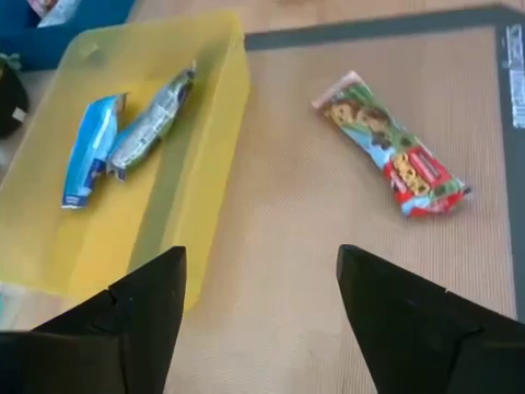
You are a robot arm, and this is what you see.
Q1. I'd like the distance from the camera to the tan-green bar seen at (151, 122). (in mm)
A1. Its depth is about 337 millimeters.

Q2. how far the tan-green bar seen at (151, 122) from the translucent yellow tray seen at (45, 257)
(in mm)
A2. My estimate is 160 millimeters.

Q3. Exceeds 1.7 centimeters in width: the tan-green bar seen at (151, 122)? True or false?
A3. true

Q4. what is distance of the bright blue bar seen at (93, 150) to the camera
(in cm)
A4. About 34.8 centimeters from the camera.

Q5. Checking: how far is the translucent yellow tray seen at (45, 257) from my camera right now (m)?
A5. That's 0.326 meters.

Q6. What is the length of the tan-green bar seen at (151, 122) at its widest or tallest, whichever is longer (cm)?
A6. I'd say 12.0 centimeters.

